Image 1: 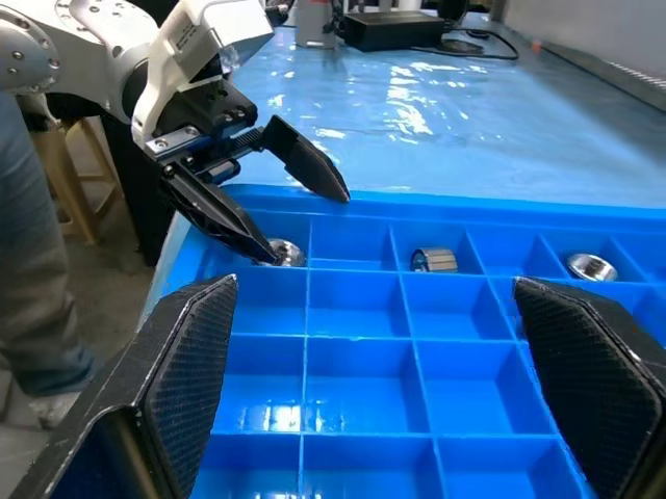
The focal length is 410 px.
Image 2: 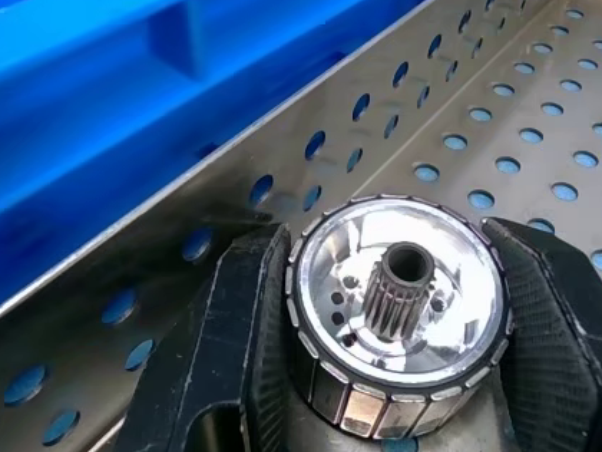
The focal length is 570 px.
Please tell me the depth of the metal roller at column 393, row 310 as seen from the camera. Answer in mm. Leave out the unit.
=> 84
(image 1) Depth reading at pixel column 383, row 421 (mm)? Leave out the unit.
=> 202
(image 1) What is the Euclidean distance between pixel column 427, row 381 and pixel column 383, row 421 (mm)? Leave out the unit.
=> 33
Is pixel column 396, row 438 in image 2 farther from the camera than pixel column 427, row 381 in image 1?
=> No
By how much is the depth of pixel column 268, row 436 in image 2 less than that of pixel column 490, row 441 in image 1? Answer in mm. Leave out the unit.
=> 97
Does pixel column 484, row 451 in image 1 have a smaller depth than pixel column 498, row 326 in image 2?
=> No
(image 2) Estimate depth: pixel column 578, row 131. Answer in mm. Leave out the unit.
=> 157
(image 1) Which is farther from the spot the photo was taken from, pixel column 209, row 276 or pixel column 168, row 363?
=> pixel column 209, row 276
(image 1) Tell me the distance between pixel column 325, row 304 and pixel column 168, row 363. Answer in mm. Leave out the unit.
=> 186
